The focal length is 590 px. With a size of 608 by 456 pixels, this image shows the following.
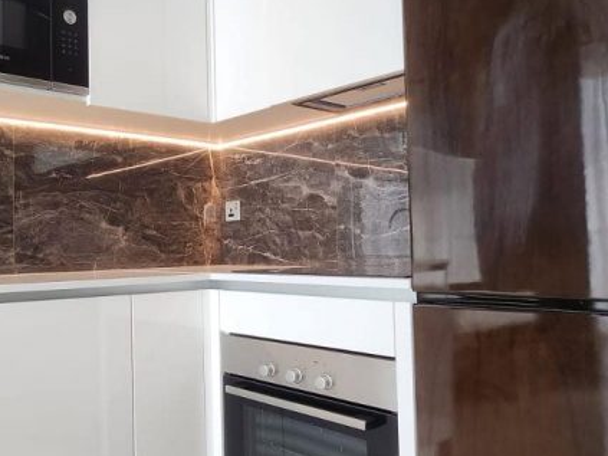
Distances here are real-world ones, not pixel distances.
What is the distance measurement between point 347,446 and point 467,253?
0.58m

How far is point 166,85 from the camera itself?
2058 millimetres

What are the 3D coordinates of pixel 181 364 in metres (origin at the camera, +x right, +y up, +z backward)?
(-0.39, -0.42, -1.80)

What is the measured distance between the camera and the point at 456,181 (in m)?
1.42

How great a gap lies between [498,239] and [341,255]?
91 centimetres

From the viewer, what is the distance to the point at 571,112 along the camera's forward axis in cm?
128

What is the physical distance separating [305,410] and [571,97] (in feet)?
3.14

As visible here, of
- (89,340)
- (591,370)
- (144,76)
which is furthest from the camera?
(144,76)

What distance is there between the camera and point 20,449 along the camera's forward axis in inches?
53.6

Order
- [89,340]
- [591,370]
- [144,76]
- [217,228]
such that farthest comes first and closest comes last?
[217,228] > [144,76] > [89,340] > [591,370]

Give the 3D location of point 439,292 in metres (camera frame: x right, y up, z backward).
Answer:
(0.28, -0.14, -1.43)

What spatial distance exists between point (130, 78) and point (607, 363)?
1.52 metres

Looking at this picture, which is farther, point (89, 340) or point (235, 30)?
point (235, 30)

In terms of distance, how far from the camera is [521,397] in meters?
1.32

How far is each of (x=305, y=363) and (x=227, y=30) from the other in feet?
4.04

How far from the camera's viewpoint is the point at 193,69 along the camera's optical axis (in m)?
2.16

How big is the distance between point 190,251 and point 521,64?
5.19 ft

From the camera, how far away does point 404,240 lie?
208 centimetres

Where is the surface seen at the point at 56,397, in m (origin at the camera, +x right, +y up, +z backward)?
(-0.65, -0.45, -1.45)

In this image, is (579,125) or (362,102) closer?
(579,125)

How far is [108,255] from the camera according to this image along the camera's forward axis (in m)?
2.22

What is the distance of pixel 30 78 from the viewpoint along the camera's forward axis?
5.51 feet

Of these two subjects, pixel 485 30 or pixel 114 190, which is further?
pixel 114 190
